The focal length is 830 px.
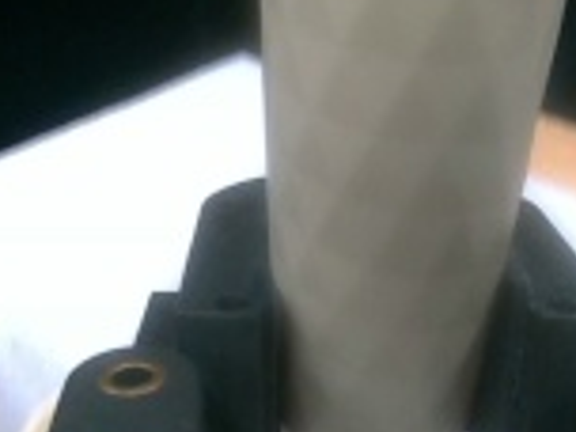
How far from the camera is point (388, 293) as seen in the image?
0.074 meters

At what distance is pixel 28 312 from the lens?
1.210ft

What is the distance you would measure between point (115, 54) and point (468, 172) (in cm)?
127.6

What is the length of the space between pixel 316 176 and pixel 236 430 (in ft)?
0.088

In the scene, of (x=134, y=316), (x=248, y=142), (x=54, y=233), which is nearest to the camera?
(x=134, y=316)

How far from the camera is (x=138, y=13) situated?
130.0cm

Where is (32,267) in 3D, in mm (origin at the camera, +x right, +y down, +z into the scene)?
(-122, 25, 395)

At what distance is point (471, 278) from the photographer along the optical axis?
76mm

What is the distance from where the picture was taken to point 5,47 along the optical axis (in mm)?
1127

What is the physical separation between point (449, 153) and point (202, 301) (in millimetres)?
28

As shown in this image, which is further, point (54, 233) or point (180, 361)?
point (54, 233)

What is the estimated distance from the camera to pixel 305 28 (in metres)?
0.063

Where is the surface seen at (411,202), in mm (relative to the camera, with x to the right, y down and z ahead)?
(10, -1, 69)

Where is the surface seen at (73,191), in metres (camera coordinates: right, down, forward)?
(-0.117, -0.013, 0.452)

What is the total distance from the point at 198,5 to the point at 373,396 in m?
1.385

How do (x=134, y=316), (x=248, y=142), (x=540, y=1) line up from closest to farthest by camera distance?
(x=540, y=1)
(x=134, y=316)
(x=248, y=142)

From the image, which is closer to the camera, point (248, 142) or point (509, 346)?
point (509, 346)

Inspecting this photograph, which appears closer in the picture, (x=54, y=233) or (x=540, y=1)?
(x=540, y=1)

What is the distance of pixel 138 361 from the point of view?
74 mm

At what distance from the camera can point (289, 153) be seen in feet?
0.234

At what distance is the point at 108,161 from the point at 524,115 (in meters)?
0.427

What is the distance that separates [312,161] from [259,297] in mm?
17

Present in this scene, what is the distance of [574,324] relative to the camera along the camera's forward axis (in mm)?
75
